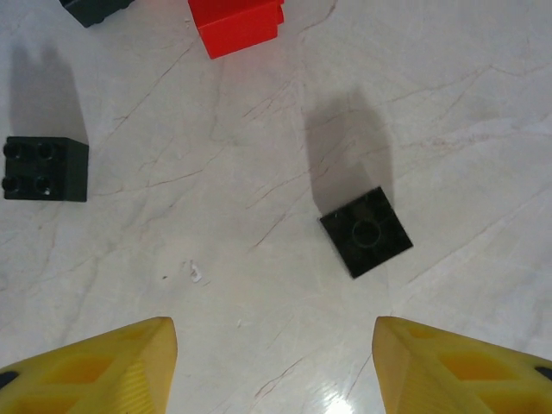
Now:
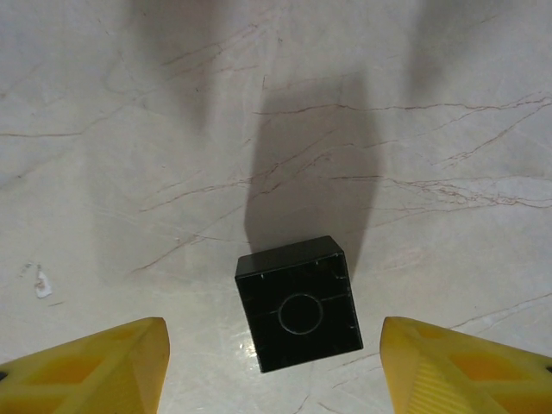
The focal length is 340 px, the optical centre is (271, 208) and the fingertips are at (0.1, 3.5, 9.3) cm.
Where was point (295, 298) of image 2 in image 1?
[360, 224]
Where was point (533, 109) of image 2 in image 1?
[473, 78]
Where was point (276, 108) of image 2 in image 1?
[313, 123]
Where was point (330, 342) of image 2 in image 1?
[391, 248]
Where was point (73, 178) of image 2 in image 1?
[202, 198]
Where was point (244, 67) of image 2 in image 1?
[288, 106]
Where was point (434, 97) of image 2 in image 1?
[407, 89]
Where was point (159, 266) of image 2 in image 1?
[266, 241]
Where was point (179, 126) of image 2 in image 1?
[258, 150]
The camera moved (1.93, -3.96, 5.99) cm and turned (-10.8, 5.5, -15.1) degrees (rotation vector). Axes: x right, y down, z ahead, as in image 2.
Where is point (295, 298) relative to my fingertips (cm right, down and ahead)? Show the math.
Match in image 1: (360, 224)
Lens distortion: small
Corrected for the turn = (360, 224) rotated by (10.8, -5.5, 15.1) degrees = (328, 179)
Disparity in y = 179 - 298 = -119 px
Pixels from centre = 179 - 208 = -29 px
Depth = (focal length * move down - pixels from centre * move ahead) / disparity = (340 * (-3.96) - (-29) * 5.99) / (-119) = (-1346.4 - (-173.71)) / (-119) = -1172.69 / (-119) = 9.9 cm
Right of the camera = (x - centre x) * depth / focal length = (295 - 271) * 9.9 / 340 = 0.7 cm
Down from the camera = (y - centre y) * depth / focal length = (298 - 208) * 9.9 / 340 = 2.6 cm
From the fingertips = (right, down, depth) - fingertips = (0.7, 2.6, 9.9) - (0.1, 3.5, 9.3) = (0.6, -0.9, 0.6) cm
Would closing now pinch that exact spot? maybe
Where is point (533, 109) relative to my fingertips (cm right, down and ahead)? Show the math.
Match in image 1: (473, 78)
Lens distortion: small
Corrected for the turn = (473, 78) rotated by (10.8, -5.5, 15.1) degrees = (480, 66)
Disparity in x = 480 - 533 = -53 px
Pixels from centre = 480 - 271 = 209 px
Depth = (focal length * move right - pixels from centre * move ahead) / disparity = (340 * 1.93 - 209 * 5.99) / (-53) = (656.2 - 1251.91) / (-53) = -595.71 / (-53) = 11.2 cm
Right of the camera ~ 8.8 cm
Down from the camera ~ -3.3 cm
From the fingertips = (right, down, depth) - fingertips = (8.8, -3.3, 11.2) - (0.1, 3.5, 9.3) = (8.7, -6.8, 1.9) cm
Would closing now pinch that exact spot? no
